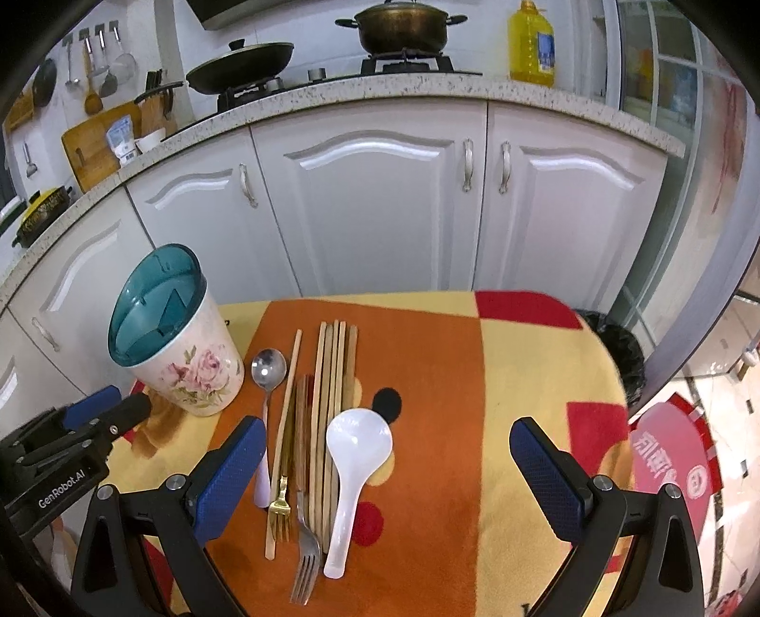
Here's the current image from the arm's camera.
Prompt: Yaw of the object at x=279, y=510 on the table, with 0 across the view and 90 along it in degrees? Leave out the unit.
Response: 88

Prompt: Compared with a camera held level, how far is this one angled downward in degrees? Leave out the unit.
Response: 44

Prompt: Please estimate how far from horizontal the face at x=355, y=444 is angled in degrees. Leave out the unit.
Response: 21

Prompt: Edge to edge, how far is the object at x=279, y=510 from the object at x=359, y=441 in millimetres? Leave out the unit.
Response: 35

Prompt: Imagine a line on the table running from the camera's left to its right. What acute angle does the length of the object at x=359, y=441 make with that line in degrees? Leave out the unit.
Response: 88

